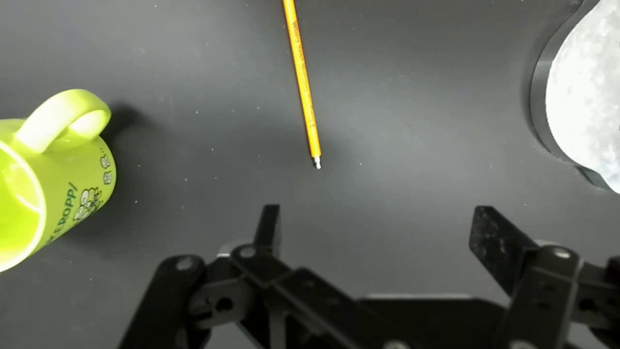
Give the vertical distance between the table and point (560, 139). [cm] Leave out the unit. 2.3
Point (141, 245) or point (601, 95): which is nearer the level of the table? point (141, 245)
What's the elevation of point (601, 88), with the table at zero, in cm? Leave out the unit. 2.3
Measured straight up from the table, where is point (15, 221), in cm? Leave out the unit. 2.6
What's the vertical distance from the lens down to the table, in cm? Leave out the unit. 29.8
